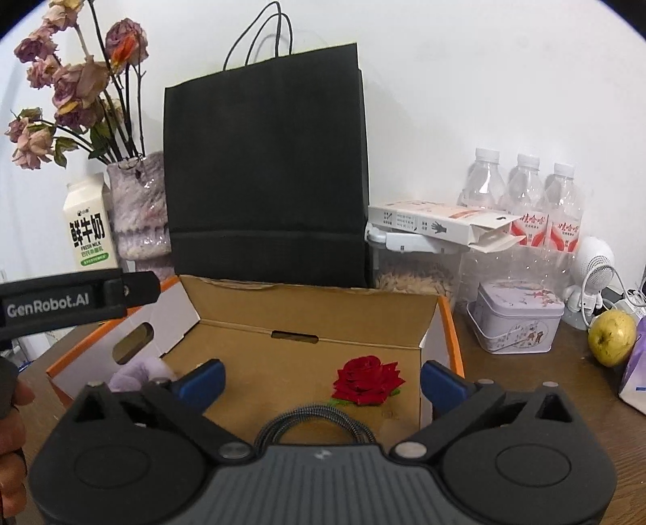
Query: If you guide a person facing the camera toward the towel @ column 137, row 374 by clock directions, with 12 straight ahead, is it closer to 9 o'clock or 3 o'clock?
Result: 3 o'clock
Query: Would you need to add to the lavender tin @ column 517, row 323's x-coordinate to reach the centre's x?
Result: no
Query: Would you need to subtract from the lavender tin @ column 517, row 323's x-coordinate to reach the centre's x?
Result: yes
